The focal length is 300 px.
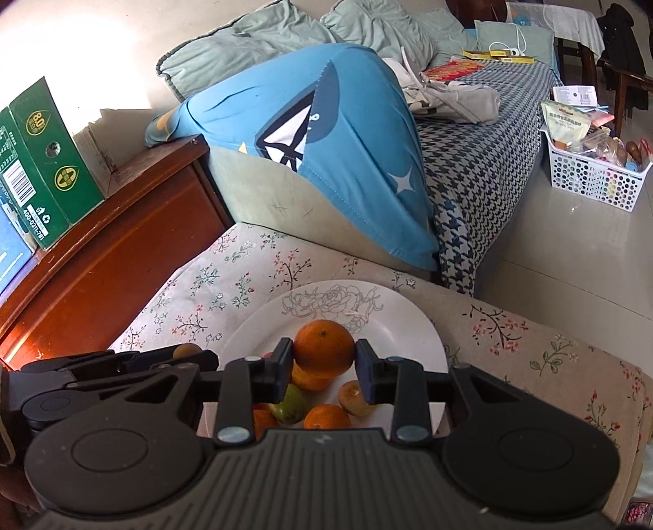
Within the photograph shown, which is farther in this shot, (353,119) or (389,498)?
(353,119)

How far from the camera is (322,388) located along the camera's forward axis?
220 millimetres

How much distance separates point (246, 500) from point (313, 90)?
25.2cm

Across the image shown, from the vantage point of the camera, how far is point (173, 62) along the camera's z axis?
0.475 meters

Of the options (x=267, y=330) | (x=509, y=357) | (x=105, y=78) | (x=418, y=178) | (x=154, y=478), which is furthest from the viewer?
(x=105, y=78)

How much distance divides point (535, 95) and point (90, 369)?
3.791 ft

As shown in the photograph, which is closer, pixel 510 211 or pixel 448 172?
pixel 448 172

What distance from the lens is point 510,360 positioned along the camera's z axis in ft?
0.633

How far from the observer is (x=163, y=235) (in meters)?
0.403

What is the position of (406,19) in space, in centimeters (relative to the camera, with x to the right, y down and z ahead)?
(32.7, -98.4, 83.2)

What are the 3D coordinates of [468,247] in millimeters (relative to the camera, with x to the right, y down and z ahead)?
(177, -32, 336)

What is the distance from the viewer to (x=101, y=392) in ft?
0.387

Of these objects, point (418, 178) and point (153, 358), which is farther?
point (418, 178)

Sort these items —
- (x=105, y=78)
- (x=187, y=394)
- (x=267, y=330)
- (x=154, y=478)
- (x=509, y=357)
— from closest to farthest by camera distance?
(x=154, y=478)
(x=187, y=394)
(x=509, y=357)
(x=267, y=330)
(x=105, y=78)

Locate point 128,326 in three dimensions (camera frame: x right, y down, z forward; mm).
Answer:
(-285, 78, 380)

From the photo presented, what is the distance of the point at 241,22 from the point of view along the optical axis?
23.02 inches

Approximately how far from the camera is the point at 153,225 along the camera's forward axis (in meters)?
0.386

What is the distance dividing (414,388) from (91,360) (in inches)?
8.52

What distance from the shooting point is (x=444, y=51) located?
39.72 inches

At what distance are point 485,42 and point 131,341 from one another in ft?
5.977

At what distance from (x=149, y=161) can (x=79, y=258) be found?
0.176 m

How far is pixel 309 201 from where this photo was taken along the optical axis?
0.315 m

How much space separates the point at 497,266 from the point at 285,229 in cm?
55.5
